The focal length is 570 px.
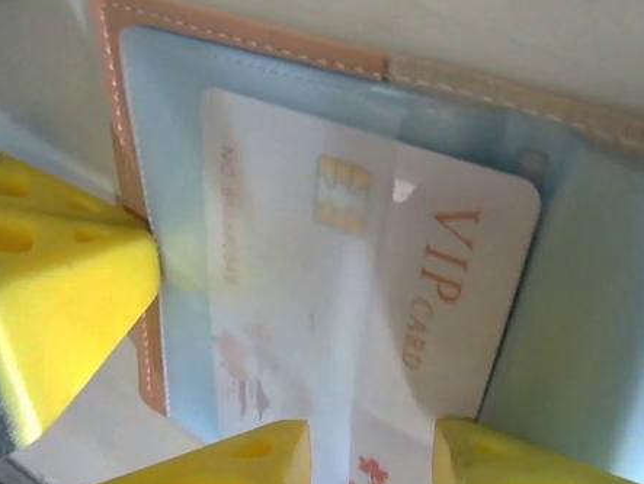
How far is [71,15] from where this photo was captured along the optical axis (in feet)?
0.369

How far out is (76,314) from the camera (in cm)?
10.2

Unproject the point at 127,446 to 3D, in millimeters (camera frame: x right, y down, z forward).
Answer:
(-62, 66, 187)

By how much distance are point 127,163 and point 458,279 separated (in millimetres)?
72

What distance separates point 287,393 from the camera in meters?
0.116

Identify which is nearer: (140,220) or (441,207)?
(441,207)

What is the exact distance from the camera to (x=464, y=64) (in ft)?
0.239

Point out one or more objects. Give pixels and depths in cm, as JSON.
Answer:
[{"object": "pale VIP card", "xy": [383, 273], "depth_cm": 8.9}]

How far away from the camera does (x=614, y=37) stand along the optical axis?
6.2 centimetres

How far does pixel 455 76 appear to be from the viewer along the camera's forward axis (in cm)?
7.3

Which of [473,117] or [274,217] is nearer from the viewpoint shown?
[473,117]

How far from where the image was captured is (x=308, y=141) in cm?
8.8

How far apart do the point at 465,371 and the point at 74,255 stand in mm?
69

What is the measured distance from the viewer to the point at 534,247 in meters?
0.074

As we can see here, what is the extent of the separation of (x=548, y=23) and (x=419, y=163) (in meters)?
0.024

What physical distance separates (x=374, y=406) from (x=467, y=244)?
0.039 metres

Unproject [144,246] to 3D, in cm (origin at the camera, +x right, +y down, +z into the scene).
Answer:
(-3.5, 0.1, 11.6)

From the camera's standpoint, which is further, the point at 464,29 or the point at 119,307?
the point at 119,307
